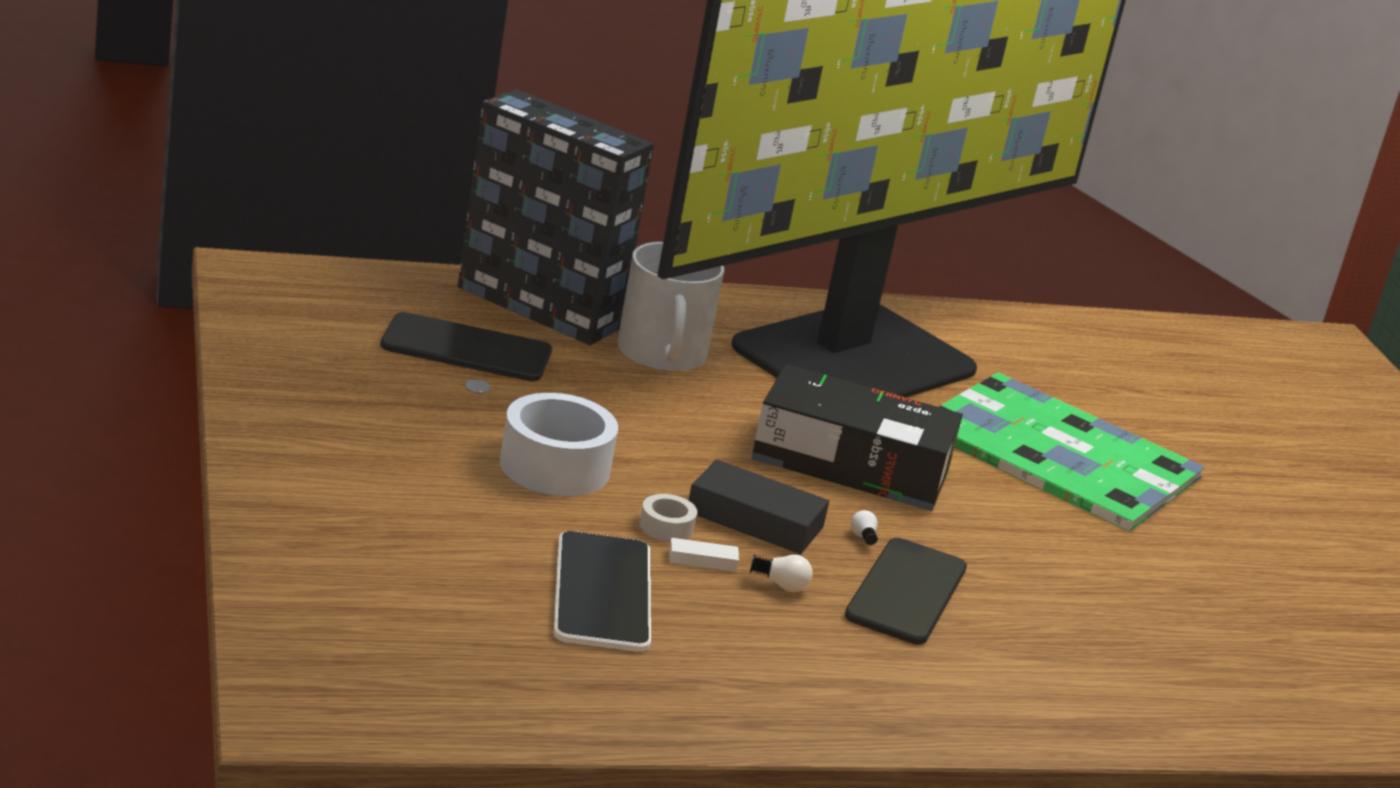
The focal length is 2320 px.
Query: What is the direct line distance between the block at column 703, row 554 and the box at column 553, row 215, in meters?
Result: 0.46
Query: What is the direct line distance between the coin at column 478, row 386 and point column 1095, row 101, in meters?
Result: 0.75
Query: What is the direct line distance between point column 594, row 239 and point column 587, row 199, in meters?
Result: 0.04
